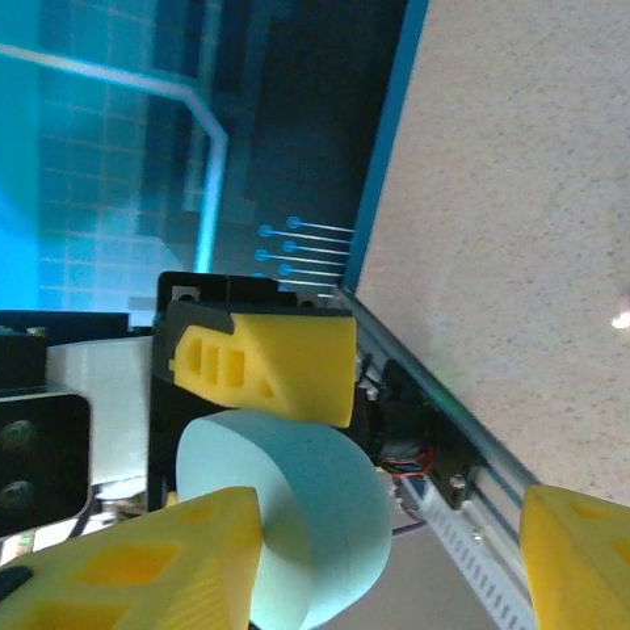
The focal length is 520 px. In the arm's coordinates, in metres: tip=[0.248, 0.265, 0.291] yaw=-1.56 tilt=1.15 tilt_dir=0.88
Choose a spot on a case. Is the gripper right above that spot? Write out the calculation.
Case: at (289, 513)
Spot straight below the gripper: right of the picture
Error right in the picture: about -0.010 m
Error up in the picture: about 0.000 m
Picture right, in the arm's axes = (cos(yaw), sin(yaw)) = (cos(-1.56), sin(-1.56)) = (0.011, -1.000)
Picture up, in the arm's axes = (-sin(yaw), cos(yaw)) = (1.000, 0.011)
Move = error right * picture right + error up * picture up = -0.010 * (0.011, -1.000) + 0.000 * (1.000, 0.011) = (0.000, 0.010) m
Target = tip + move = (0.248, 0.265) + (0.000, 0.010) = (0.248, 0.275) m
Distance to move = sqrt(0.000^2 + 0.010^2) = 0.010 m
Lined up (within 0.02 m)? 0.010 < 0.02, so yes
